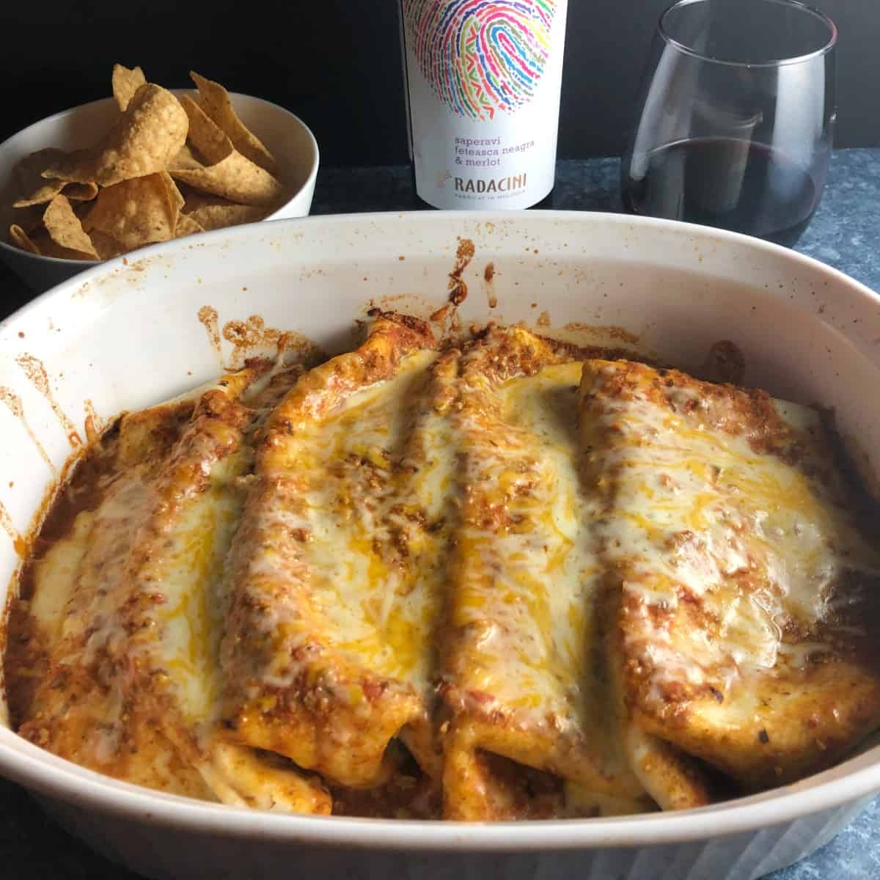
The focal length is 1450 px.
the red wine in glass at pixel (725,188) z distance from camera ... 69 cm
